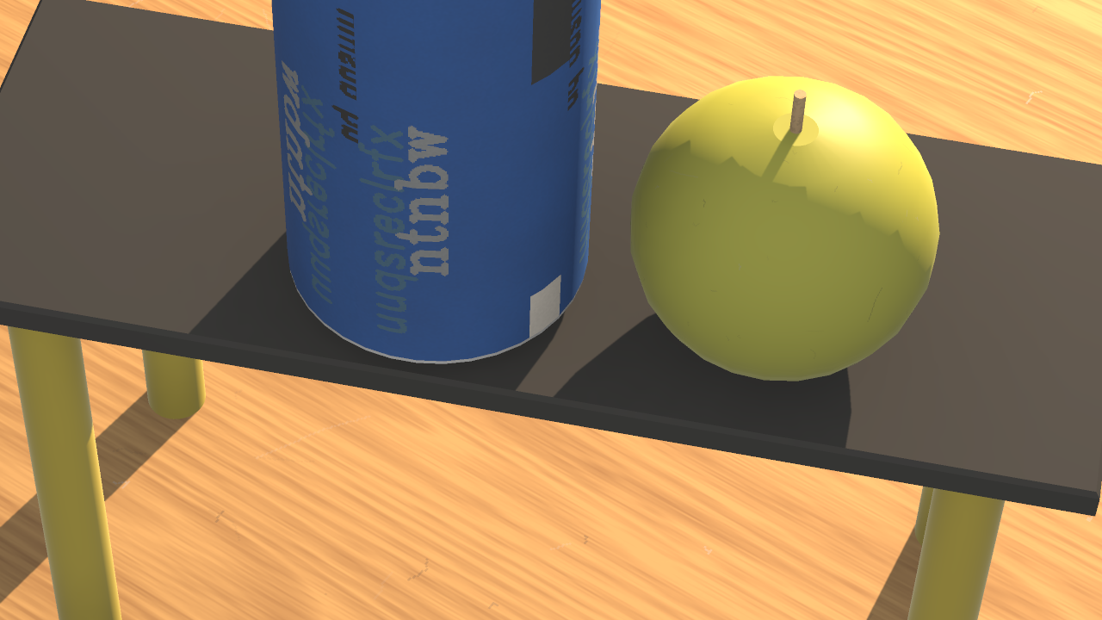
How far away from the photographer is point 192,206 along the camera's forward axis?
674 millimetres

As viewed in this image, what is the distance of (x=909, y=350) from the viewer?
65.2 centimetres

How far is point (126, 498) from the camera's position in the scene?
0.79m

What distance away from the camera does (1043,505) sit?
63.3 cm

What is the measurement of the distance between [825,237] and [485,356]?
8.3 centimetres

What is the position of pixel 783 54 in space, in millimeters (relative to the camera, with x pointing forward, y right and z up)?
(903, 70, 77)

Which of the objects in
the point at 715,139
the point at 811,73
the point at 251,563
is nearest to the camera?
the point at 715,139

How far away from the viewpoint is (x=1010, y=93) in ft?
2.94

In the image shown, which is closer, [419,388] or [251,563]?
[419,388]

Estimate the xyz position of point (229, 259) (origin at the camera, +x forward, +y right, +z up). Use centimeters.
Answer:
(66.4, -7.1, 1.1)

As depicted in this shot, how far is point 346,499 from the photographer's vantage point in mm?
791

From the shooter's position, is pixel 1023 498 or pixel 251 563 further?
pixel 251 563

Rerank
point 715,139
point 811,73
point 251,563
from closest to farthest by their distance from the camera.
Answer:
point 715,139, point 251,563, point 811,73

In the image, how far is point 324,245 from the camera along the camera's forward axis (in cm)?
62.6

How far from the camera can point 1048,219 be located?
678 mm

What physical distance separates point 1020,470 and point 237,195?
0.18 meters

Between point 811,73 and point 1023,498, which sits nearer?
point 1023,498

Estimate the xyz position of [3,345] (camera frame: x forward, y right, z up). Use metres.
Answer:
(0.822, -0.150, -0.010)

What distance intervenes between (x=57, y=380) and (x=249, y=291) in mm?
52

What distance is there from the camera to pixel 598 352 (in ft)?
2.13

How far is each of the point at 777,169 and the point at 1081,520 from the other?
226 millimetres

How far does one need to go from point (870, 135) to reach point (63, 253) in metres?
0.18

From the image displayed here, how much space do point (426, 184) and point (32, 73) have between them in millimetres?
143
